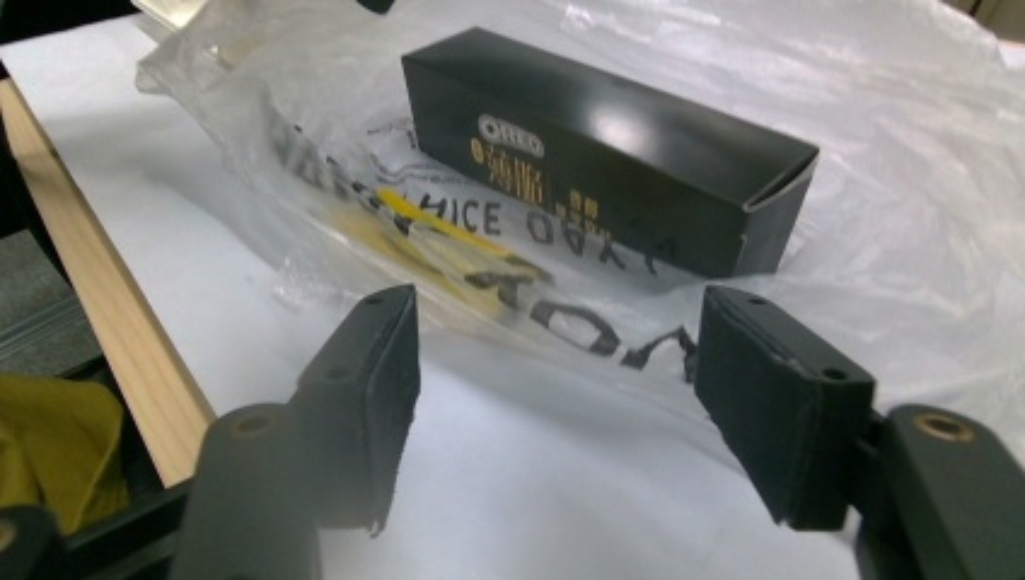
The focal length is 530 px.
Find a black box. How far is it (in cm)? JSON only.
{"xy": [678, 180], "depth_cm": 16.6}
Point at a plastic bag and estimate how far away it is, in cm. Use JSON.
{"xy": [876, 78], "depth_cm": 31.1}
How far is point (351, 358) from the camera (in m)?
0.074
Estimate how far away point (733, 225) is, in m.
0.160
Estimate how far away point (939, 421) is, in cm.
6.4
